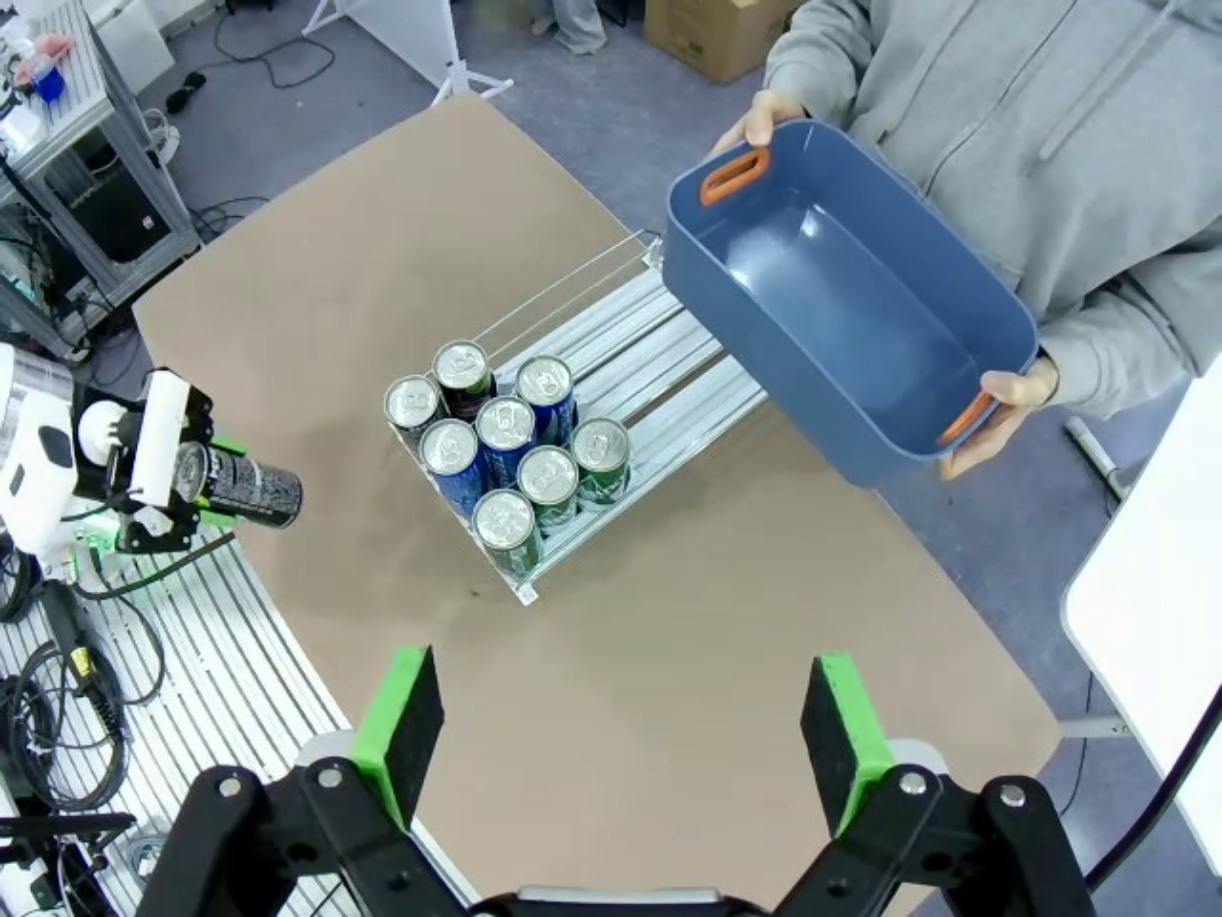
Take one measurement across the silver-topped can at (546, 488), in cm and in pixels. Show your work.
Actual span ≈ 4.6 cm
Endpoints: (527, 498), (577, 474)
Span in the image = √((577 − 527)² + (498 − 474)²) = 55 px
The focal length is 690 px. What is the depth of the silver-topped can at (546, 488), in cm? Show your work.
Distance = focal length × actual span ÷ span in the image = 690 × 4.6 ÷ 55 = 57.7 cm
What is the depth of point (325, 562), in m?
0.688
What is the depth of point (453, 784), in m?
0.624
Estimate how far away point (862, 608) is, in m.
0.690
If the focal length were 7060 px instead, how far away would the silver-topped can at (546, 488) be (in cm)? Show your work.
Distance = focal length × actual span ÷ span in the image = 7060 × 4.6 ÷ 55 = 590.5 cm
